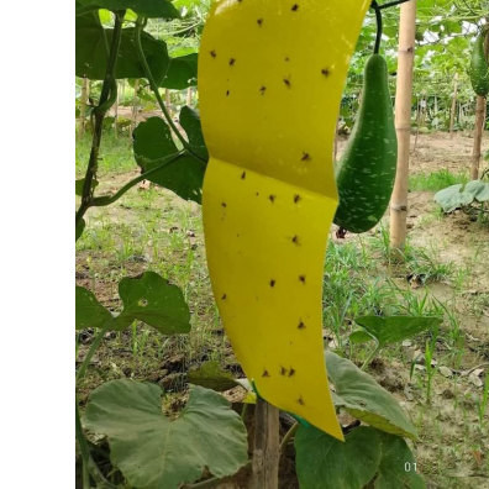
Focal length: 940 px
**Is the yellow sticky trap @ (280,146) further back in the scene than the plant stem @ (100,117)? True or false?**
false

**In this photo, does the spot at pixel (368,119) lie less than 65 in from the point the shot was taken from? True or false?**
true

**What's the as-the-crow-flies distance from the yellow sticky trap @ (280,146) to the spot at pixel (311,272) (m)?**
Straight line: 0.079 m.

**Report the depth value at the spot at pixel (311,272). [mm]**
It's roughly 571 mm from the lens.

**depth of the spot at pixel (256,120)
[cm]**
Close to 59.0 cm.

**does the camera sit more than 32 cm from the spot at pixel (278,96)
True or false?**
true

